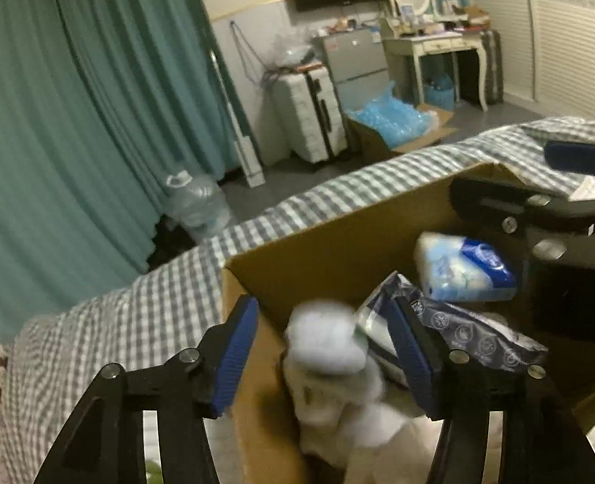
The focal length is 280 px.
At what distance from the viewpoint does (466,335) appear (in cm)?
11.9

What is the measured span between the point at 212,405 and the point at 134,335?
0.278m

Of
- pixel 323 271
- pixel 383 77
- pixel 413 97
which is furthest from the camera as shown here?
pixel 413 97

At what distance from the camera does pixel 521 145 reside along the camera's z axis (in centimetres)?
31.7

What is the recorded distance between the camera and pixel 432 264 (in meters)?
0.160

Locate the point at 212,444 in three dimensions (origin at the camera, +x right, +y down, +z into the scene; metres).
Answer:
(-0.071, 0.162, 0.174)

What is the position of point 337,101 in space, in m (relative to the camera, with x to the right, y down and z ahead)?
(0.230, -0.832, 1.507)

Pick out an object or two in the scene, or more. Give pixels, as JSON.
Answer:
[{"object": "white plush toy", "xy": [325, 341]}]

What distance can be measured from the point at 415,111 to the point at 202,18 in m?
1.482

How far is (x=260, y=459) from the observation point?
0.099m

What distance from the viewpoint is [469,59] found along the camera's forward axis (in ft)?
5.234

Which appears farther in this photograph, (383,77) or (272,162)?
(272,162)

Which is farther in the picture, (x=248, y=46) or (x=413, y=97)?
(x=413, y=97)

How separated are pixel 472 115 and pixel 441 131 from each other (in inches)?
31.51

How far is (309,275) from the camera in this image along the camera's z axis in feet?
0.622

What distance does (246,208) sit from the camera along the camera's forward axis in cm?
170.9

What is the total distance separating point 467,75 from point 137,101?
2559mm

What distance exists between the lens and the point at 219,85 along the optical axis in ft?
5.386
